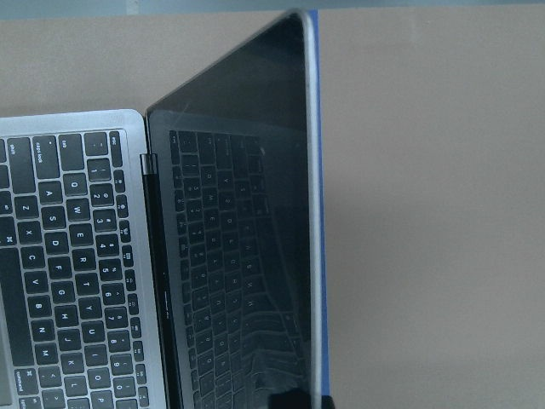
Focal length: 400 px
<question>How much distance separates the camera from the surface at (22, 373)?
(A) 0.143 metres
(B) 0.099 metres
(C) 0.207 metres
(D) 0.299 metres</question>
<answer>(D)</answer>
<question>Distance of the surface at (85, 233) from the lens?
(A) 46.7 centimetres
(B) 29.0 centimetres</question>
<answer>(B)</answer>
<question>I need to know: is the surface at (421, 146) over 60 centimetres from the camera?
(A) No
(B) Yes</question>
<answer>(A)</answer>
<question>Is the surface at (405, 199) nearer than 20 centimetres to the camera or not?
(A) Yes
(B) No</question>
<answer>(B)</answer>
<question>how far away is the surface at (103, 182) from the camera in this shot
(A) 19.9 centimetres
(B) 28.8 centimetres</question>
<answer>(B)</answer>
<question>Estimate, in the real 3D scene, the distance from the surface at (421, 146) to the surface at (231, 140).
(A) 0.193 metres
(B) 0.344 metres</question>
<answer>(A)</answer>
